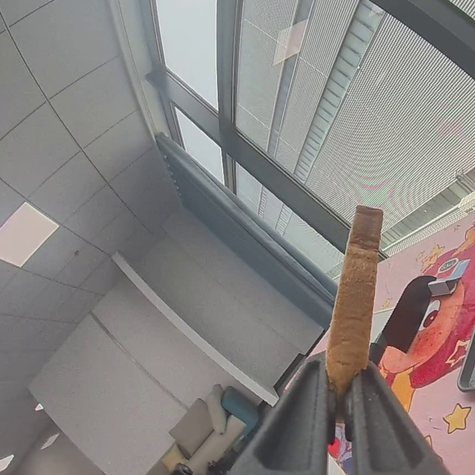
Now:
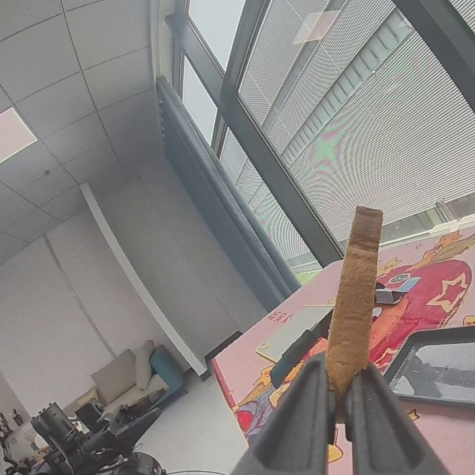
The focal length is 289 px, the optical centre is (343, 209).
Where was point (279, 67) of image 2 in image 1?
[268, 91]
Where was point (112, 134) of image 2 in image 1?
[128, 200]
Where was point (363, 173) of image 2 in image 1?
[380, 170]
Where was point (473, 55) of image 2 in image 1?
[455, 22]
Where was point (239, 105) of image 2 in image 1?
[241, 138]
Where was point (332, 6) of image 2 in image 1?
[299, 17]
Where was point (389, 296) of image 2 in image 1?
[444, 286]
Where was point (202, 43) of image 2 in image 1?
[187, 90]
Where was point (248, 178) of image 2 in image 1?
[269, 204]
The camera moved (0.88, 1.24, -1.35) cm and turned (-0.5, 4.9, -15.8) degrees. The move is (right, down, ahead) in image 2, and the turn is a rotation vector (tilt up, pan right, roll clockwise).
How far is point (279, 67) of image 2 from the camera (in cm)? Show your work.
In image 1: (268, 91)
Lens distortion: too large to triangulate
Depth ~ 129.6 cm
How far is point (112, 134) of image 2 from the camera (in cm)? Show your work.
In image 1: (128, 200)
Lens distortion: too large to triangulate
Depth ~ 258.3 cm
